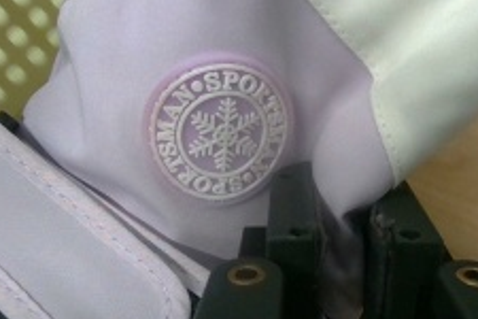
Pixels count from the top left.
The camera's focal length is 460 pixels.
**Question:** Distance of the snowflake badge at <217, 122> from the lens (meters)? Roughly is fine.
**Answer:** 0.09 m

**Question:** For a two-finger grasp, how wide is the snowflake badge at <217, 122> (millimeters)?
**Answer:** 27 mm

